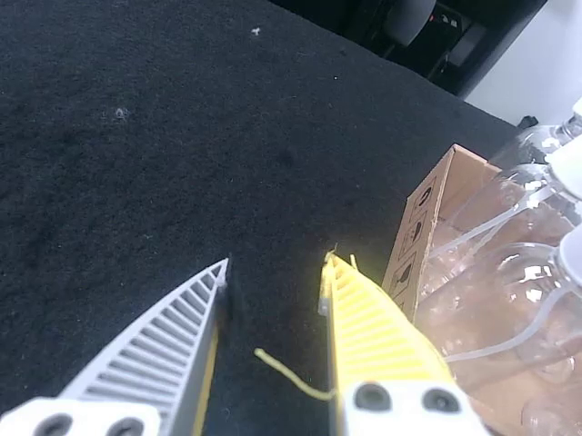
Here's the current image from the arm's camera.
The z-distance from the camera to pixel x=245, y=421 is 16.7 centimetres.
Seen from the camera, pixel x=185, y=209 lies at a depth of 21.8 centimetres.
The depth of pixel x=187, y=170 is 23.4 centimetres.
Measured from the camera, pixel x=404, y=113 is 34.0 centimetres away.
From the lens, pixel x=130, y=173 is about 22.2 centimetres away.
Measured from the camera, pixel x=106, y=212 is 20.4 centimetres away.
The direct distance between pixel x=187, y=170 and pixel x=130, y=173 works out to 3.1 centimetres.
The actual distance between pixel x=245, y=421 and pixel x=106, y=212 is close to 11.6 centimetres.
